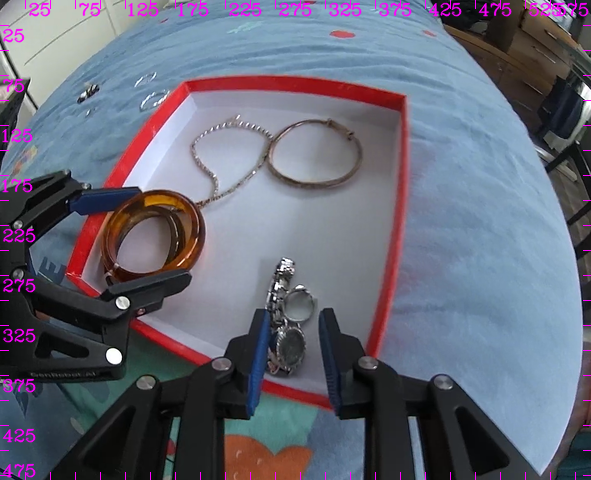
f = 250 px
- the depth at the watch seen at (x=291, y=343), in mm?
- 123 millimetres
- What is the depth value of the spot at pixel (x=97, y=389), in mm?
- 118 millimetres
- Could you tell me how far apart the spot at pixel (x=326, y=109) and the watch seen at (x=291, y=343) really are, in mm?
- 179 millimetres
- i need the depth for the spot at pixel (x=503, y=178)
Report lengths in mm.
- 169 millimetres
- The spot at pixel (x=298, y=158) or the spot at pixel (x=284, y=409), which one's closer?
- the spot at pixel (x=284, y=409)
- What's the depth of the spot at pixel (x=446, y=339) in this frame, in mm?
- 117 millimetres
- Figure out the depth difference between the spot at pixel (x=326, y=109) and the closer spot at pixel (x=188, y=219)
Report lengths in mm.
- 33 millimetres
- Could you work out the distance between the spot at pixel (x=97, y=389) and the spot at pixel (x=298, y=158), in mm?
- 236 millimetres
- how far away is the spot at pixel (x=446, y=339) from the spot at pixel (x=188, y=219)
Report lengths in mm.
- 177 millimetres
